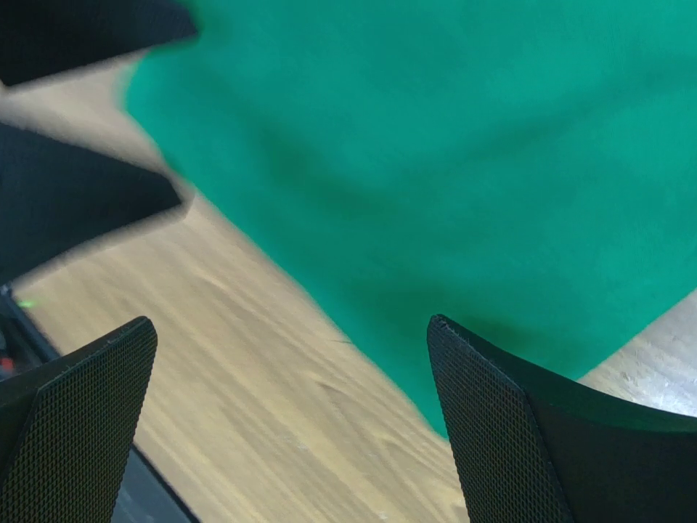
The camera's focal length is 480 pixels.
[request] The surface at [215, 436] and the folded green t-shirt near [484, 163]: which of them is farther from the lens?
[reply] the surface at [215, 436]
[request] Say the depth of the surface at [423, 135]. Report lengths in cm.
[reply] 20.5 cm
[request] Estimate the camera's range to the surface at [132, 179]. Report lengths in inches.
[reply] 3.9 in
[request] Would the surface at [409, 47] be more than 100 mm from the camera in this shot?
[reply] yes
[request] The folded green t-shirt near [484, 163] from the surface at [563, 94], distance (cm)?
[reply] 3.6 cm
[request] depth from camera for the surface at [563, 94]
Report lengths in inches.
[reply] 7.0 in
